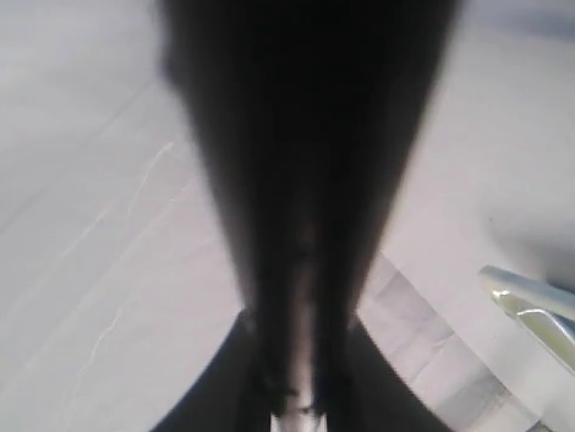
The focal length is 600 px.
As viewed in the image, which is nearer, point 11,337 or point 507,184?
point 507,184

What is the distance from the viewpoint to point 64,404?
2.024ft

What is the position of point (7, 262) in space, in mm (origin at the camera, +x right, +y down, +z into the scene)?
(-237, 39, 518)

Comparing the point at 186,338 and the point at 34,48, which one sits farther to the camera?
the point at 186,338

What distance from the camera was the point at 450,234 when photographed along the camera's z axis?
25.4 centimetres

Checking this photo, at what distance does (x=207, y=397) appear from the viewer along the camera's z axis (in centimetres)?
8.5

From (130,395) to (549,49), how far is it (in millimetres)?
645

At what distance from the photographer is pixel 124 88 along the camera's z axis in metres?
0.501

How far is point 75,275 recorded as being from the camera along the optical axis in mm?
557

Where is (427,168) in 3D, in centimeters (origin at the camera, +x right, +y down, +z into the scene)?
(4.6, -1.6, 19.5)

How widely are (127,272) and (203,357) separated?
0.161 metres

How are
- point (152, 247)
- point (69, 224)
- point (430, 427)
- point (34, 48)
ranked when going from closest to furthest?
point (430, 427) → point (34, 48) → point (69, 224) → point (152, 247)

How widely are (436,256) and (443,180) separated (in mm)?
163

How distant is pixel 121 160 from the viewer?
0.529 m

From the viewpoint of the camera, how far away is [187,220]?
594 mm

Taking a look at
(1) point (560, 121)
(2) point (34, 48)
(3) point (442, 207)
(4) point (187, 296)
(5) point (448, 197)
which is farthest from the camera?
(4) point (187, 296)

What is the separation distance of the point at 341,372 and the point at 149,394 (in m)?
0.622

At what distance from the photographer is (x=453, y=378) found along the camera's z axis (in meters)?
1.004

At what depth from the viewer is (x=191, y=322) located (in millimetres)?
656

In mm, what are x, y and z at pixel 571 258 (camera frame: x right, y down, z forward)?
(73, 11, 155)

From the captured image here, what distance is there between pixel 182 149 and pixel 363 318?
0.377 m

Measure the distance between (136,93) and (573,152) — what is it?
0.450 m

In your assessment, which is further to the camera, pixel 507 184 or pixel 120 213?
pixel 120 213
